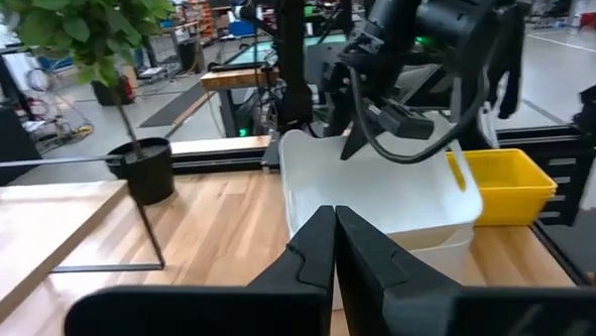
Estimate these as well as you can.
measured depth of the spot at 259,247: 0.49 meters.
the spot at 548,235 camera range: 0.44 meters.
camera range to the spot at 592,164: 0.61 meters.
